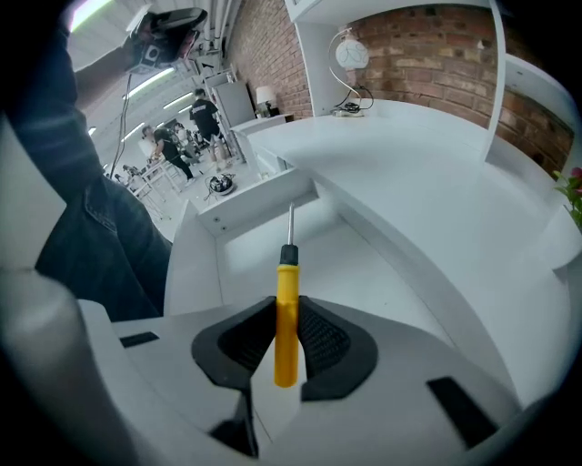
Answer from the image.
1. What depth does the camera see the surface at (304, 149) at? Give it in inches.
It's roughly 9.7 in from the lens.
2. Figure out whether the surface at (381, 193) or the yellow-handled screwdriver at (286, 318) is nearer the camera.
The yellow-handled screwdriver at (286, 318) is closest.
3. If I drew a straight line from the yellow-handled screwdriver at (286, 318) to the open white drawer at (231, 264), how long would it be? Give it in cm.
~21.7 cm
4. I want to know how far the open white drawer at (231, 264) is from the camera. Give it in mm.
Somewhere near 277 mm.
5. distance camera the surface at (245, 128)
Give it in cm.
I'd say 115.1 cm.
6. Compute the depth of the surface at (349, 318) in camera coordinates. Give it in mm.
Approximately 71 mm.
